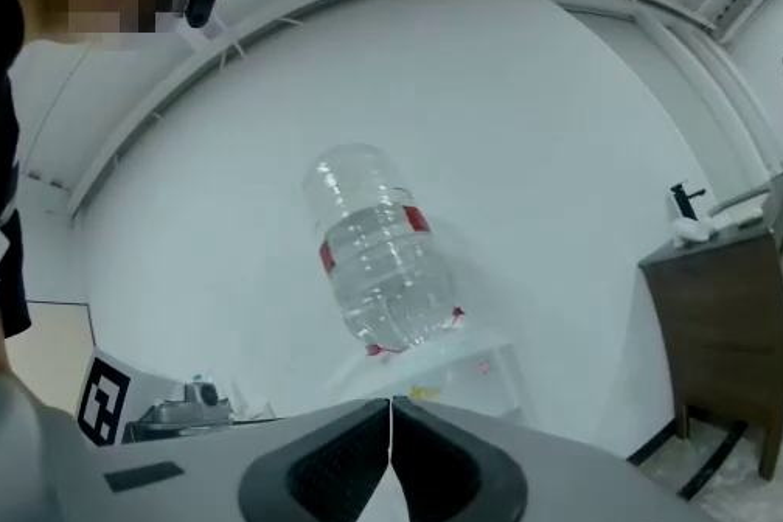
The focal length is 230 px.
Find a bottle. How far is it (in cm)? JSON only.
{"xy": [384, 266], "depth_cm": 40.3}
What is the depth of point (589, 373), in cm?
55.4
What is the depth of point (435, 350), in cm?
39.9
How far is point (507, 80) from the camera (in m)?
0.695
